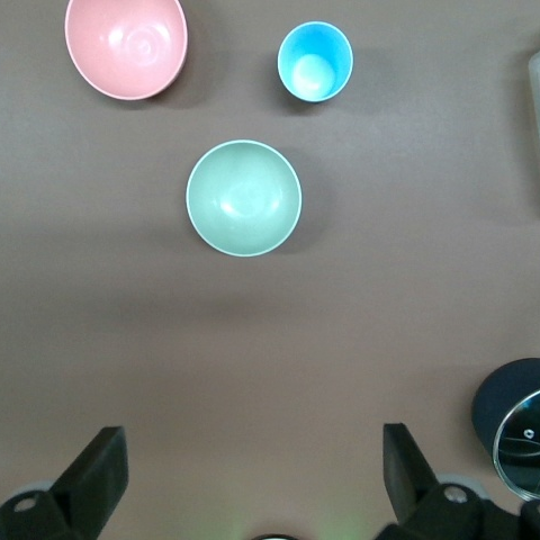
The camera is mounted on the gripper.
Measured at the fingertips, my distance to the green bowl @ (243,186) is 0.430m.
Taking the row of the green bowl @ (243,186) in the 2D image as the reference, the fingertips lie below it.
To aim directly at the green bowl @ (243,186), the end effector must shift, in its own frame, up.
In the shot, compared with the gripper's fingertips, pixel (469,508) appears lower.
